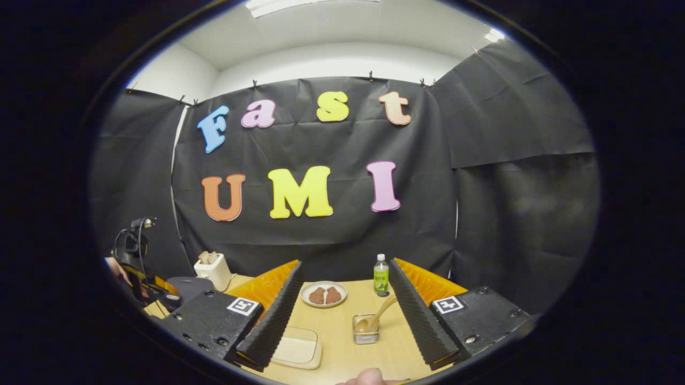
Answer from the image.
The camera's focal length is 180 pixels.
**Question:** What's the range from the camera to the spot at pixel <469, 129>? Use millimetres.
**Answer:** approximately 723 millimetres

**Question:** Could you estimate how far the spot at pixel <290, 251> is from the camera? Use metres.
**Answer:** approximately 0.881 metres

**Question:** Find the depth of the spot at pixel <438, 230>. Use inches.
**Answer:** approximately 35.7 inches

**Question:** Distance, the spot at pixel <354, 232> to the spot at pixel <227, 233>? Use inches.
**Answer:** approximately 29.1 inches

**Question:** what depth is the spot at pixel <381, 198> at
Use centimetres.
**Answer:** approximately 93.1 centimetres

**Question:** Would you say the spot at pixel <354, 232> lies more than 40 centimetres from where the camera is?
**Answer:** yes

